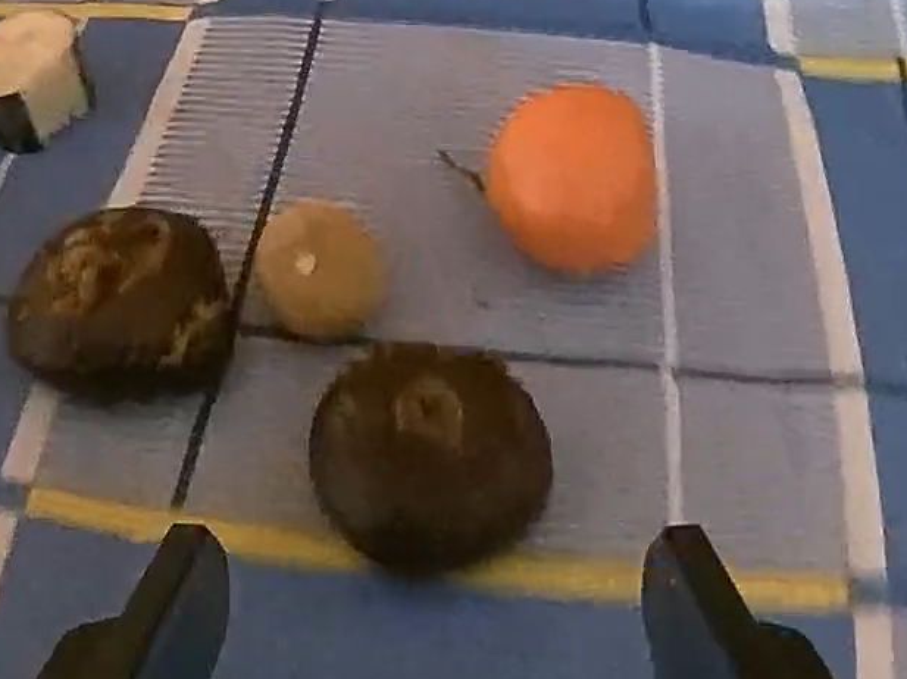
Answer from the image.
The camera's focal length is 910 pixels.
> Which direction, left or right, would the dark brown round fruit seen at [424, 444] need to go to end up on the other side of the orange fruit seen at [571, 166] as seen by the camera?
Right
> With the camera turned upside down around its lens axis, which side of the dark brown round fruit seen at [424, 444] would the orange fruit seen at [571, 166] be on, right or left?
Left
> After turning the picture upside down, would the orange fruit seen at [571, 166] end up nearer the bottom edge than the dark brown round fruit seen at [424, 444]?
Yes
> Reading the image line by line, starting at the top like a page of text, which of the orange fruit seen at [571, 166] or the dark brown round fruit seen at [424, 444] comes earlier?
The orange fruit
